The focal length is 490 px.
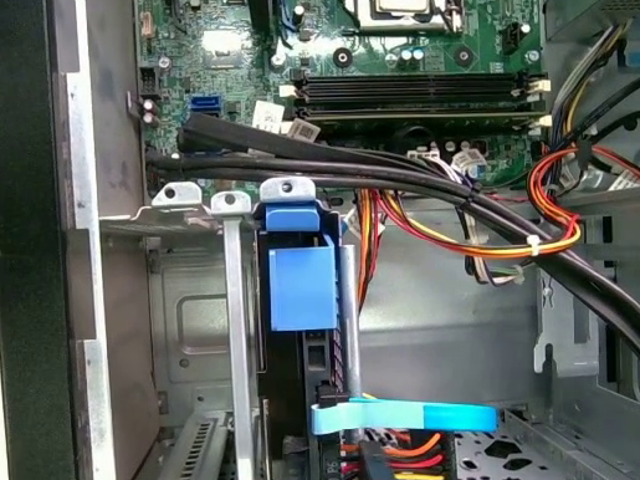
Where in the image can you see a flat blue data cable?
(405, 415)

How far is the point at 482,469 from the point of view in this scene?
0.248m

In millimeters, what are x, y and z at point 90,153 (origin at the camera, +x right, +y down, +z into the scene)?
(-66, -25, 139)

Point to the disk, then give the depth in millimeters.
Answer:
(303, 336), 157 millimeters

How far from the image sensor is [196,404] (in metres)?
0.297

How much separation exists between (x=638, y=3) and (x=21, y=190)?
31.6cm

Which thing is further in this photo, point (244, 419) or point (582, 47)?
point (582, 47)

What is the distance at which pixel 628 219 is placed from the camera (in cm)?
24.4

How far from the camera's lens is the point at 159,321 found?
29.7cm

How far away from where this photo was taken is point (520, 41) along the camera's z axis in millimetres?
309

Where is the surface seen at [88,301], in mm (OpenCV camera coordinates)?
(-67, 18, 139)

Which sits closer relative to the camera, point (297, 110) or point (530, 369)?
point (297, 110)

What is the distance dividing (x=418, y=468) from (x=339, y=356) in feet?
0.154

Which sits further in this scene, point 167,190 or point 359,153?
point 359,153

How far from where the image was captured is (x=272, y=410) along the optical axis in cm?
15.7

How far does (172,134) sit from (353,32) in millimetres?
125

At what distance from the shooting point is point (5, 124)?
0.429 ft

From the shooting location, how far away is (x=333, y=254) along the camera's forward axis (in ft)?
0.515

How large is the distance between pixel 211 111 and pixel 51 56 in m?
0.156
